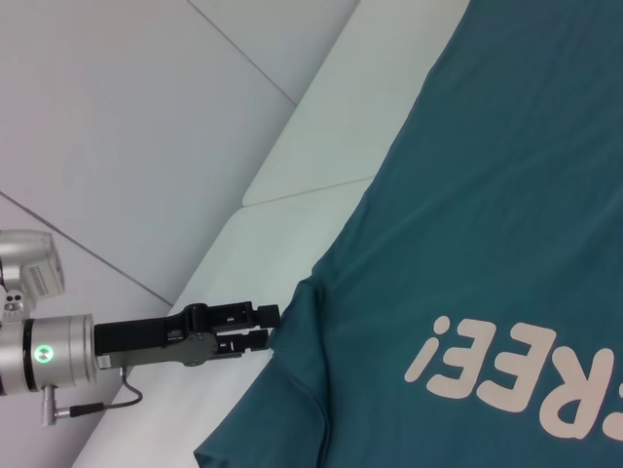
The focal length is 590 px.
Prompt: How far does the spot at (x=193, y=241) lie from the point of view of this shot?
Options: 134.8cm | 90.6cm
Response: 90.6cm

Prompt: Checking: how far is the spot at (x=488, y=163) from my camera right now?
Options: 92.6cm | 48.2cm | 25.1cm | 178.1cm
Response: 48.2cm

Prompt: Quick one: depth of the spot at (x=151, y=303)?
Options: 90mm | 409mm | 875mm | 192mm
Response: 875mm

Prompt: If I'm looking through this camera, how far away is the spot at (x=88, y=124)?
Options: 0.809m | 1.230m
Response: 0.809m

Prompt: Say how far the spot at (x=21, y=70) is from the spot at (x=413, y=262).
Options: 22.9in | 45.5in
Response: 22.9in

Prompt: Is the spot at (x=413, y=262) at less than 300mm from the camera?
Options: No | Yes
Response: No

